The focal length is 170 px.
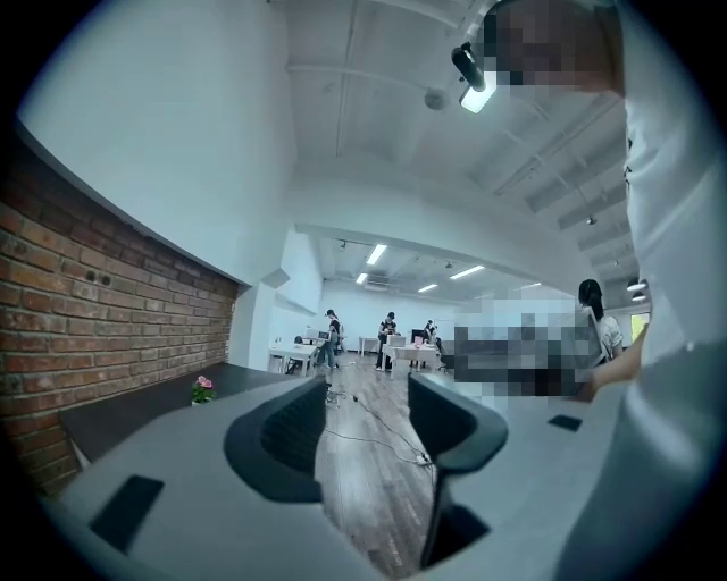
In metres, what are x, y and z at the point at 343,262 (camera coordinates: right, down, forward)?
(-0.573, -0.864, 4.815)

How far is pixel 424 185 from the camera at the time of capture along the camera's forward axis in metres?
1.951

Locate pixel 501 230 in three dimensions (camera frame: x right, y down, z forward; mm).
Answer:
(2075, -940, 2109)

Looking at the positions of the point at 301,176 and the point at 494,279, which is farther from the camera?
the point at 494,279

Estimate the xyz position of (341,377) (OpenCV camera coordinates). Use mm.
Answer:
(-496, 1868, 3568)

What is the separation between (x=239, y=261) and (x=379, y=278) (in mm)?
4204

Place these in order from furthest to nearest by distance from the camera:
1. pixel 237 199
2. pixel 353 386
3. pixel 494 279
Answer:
pixel 494 279, pixel 353 386, pixel 237 199

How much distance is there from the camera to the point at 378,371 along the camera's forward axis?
4.488 meters

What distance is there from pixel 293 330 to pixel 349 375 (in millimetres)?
1649

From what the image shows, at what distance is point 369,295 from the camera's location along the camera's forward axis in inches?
205.65

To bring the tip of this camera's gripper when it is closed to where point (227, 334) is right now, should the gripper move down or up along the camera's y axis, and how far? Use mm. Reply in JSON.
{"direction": "down", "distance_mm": 283}

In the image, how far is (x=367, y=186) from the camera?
1796 millimetres

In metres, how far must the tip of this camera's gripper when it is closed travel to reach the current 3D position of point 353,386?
3.512

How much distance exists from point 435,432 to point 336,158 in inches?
97.43

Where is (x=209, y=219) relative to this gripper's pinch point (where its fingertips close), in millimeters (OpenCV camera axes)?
(-804, -434, 563)

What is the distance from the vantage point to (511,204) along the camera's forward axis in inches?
89.76

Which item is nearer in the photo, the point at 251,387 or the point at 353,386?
the point at 251,387

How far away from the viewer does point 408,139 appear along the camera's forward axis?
1579 millimetres

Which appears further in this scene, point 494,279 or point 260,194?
point 494,279

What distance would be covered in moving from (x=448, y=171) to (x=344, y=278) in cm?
389.5

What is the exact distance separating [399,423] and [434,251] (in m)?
2.199

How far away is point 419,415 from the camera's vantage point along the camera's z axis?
0.249 feet

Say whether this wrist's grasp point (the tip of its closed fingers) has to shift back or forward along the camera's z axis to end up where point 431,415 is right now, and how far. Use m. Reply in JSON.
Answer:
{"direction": "back", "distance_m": 0.041}

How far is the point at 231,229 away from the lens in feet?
2.896

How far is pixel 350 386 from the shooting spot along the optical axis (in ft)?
10.198

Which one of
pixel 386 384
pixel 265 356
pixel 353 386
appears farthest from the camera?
pixel 386 384

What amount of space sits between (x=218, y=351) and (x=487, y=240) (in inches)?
126.01
